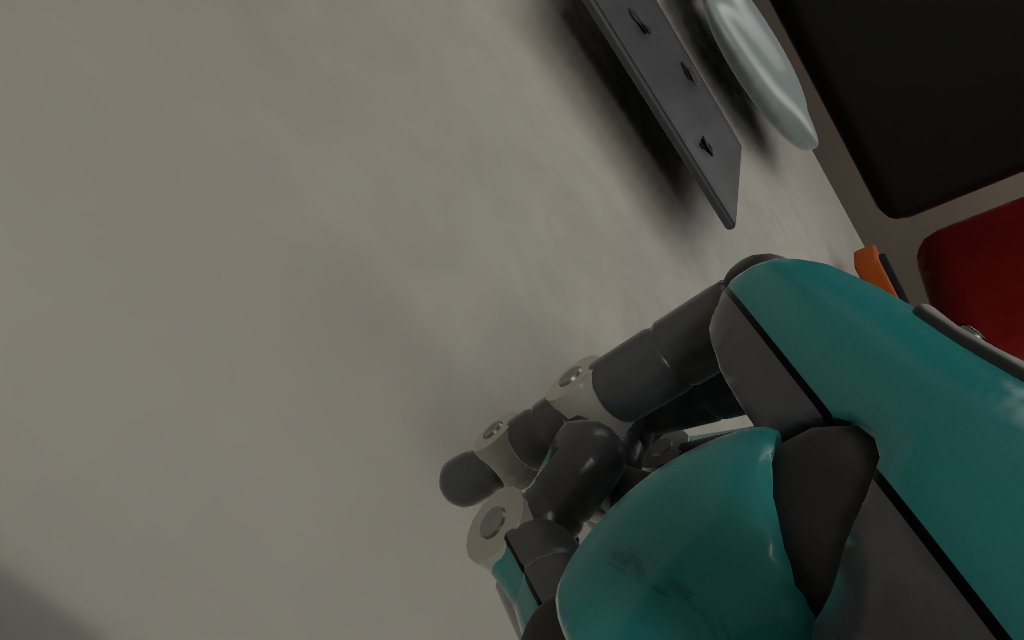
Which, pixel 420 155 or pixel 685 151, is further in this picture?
pixel 685 151

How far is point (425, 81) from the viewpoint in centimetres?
26.2

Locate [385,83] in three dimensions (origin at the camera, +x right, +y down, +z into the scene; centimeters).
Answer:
(-4.6, -8.6, 24.1)

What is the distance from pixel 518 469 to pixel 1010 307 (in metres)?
1.65

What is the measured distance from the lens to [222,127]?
0.18m

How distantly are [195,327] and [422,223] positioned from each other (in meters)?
0.09

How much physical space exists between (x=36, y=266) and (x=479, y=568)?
132mm

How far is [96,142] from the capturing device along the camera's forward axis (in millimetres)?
149

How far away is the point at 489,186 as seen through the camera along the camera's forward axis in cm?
27.0

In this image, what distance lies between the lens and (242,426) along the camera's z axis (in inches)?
5.97

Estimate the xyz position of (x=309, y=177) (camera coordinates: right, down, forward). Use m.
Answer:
(-0.060, -0.042, 0.195)

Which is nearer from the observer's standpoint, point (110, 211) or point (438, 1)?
point (110, 211)

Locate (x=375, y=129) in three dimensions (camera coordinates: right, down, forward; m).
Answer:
(-0.047, -0.065, 0.227)

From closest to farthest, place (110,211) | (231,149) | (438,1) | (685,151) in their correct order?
(110,211) < (231,149) < (438,1) < (685,151)

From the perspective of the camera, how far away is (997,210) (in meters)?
1.64

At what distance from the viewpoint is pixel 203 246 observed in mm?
160

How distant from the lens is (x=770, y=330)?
0.07 metres

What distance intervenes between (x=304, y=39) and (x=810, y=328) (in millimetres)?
200

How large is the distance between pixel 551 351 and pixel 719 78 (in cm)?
54.4

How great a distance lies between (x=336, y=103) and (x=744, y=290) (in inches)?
6.85

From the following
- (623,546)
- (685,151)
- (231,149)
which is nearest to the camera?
(623,546)

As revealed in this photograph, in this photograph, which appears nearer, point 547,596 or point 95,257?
point 547,596

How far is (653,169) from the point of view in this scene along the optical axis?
1.415 ft
